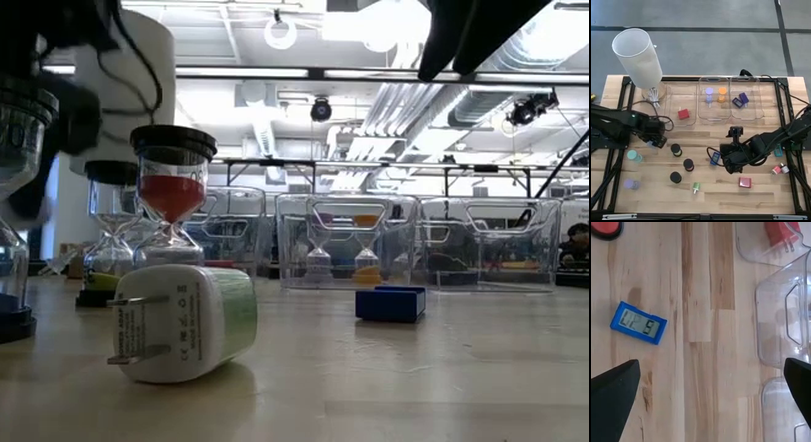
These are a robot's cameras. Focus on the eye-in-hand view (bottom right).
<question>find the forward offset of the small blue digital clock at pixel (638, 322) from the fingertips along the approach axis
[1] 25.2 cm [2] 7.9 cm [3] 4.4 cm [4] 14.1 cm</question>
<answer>4</answer>
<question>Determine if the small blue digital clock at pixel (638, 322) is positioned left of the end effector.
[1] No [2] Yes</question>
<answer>2</answer>
